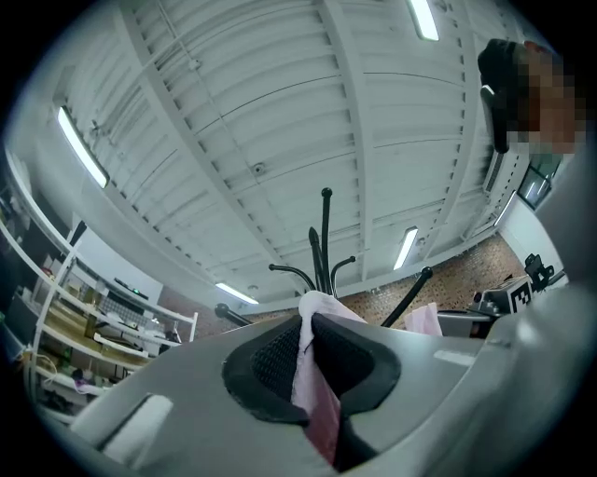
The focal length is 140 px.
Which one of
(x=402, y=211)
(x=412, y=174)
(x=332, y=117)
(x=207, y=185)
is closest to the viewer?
(x=332, y=117)

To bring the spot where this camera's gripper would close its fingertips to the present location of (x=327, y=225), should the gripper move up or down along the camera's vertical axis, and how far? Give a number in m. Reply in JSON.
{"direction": "up", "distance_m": 0.084}

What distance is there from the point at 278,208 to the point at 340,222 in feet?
2.879

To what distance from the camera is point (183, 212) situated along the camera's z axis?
1.502m

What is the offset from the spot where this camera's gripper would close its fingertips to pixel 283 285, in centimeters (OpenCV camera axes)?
(-43.4, 99.6, 304.8)

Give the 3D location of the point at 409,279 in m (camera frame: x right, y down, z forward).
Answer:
(2.445, 0.883, 2.697)

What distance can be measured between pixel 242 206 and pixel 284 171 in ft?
2.139

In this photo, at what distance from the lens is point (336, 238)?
217.6 centimetres

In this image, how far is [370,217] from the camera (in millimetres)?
1687

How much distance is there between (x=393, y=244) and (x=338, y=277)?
4.413 ft

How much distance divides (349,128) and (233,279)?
3190 millimetres

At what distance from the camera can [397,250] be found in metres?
2.565

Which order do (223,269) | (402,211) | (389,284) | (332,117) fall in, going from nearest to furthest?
(332,117), (402,211), (223,269), (389,284)

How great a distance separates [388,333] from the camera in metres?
0.064

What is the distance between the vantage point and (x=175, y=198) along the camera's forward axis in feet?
4.416

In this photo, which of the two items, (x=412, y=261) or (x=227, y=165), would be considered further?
(x=412, y=261)

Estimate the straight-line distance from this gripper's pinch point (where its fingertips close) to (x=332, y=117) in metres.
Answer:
1.478

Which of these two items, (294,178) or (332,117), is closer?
(332,117)

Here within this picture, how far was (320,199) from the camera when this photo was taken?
1.645 m

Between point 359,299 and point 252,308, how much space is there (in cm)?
265.9

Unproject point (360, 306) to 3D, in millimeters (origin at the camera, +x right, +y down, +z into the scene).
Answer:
(1256, 1425, 2715)

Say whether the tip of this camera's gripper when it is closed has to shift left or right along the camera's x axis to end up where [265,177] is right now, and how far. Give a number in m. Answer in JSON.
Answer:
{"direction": "left", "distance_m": 0.383}

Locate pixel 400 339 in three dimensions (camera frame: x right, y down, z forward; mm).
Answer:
(56, 56, 60)

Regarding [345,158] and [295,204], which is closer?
[345,158]

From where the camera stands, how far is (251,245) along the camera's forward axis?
2.084 meters

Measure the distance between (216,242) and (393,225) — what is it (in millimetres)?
2835

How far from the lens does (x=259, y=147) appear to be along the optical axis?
1143 millimetres
